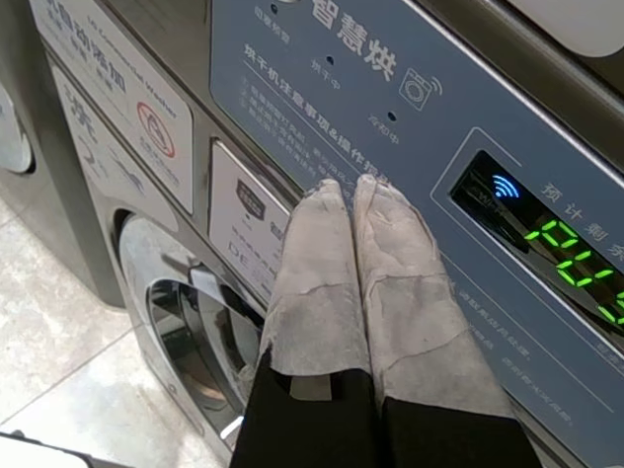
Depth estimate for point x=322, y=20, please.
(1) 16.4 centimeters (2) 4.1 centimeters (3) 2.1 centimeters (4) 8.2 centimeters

(1)

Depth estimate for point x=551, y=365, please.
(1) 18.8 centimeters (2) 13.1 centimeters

(1)

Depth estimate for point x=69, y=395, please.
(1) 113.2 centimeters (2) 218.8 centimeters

(1)

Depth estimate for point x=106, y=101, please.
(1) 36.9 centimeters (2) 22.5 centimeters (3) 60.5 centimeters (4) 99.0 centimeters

(1)

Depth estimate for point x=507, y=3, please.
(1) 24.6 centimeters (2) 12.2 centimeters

(2)

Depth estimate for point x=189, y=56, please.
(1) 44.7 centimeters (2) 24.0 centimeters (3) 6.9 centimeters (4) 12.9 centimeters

(2)

